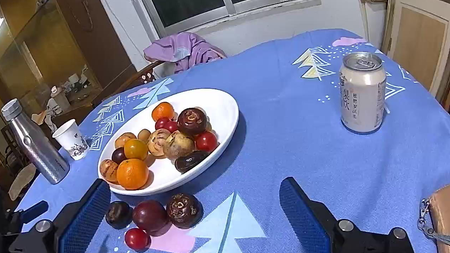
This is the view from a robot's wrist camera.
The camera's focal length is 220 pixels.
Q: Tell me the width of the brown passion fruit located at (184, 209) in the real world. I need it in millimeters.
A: 40mm.
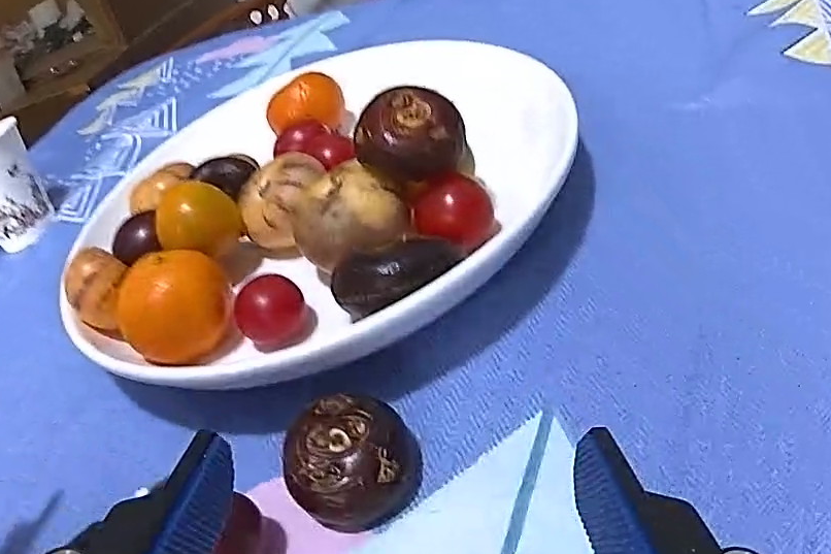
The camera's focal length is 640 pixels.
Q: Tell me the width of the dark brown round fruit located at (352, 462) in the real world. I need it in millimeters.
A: 41mm.
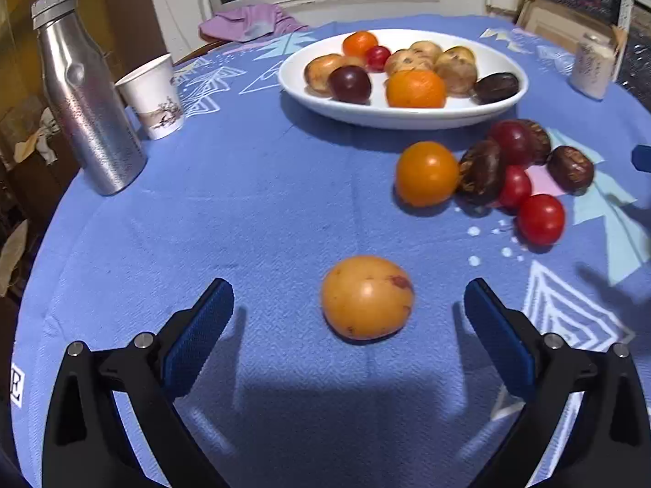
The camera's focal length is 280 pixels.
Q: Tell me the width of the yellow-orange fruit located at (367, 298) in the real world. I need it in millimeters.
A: 39mm.
